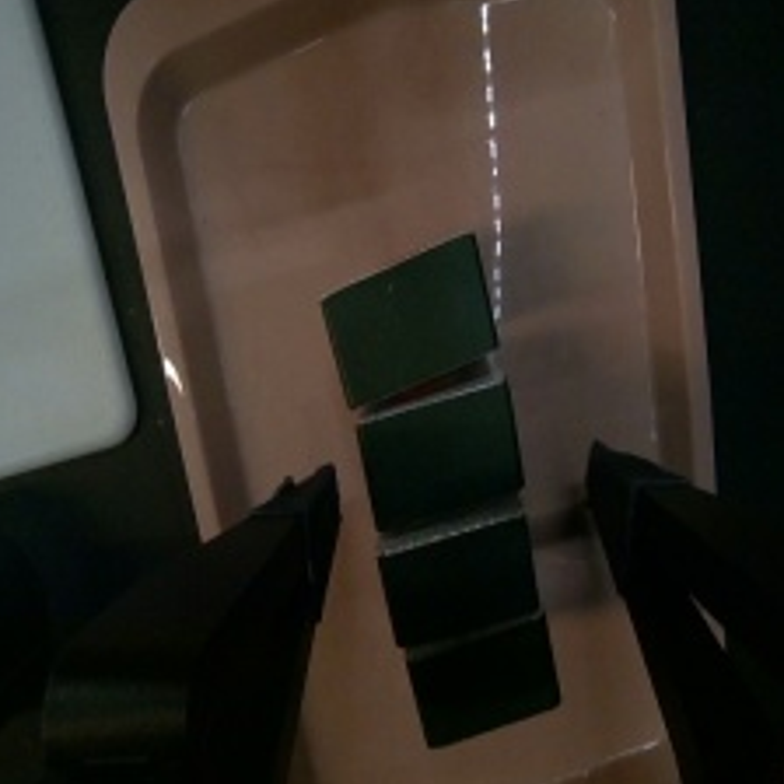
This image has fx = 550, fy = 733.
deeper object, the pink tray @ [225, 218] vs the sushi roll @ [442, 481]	the pink tray
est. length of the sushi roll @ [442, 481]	3.7 cm
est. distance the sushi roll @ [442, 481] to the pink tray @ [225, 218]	8.7 cm
